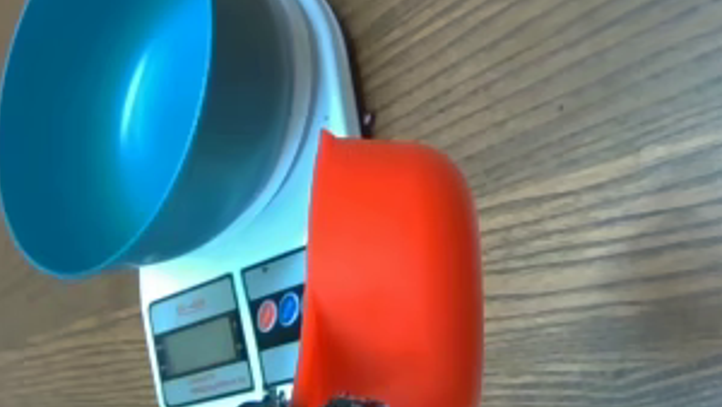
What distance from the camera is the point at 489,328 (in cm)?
31.2

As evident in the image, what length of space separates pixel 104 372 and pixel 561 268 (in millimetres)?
297

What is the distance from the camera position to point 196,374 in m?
0.391

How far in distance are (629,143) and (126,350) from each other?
1.020ft

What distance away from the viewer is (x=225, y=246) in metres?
0.380

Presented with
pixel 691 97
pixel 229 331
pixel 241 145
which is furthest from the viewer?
pixel 229 331

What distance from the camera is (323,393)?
0.118m

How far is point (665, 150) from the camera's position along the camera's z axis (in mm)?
278

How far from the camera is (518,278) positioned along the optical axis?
1.008ft

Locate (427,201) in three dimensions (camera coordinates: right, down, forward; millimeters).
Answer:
(11, -1, 130)

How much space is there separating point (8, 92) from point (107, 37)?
57 mm

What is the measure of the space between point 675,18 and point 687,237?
0.257 feet

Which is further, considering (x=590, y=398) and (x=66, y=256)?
(x=66, y=256)

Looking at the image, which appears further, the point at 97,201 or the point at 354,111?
the point at 97,201

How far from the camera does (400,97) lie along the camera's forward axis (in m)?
0.355

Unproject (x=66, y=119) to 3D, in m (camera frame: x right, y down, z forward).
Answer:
(-0.154, -0.044, 0.400)

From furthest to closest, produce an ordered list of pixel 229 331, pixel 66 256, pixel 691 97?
pixel 229 331 > pixel 66 256 > pixel 691 97

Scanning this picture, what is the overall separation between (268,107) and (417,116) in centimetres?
7.0

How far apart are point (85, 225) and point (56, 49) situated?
0.093m

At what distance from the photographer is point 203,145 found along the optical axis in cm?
28.5

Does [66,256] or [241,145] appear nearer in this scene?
[241,145]

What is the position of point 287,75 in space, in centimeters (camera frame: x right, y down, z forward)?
(-3.2, -5.5, 33.2)

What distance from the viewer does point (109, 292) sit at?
1.569 feet
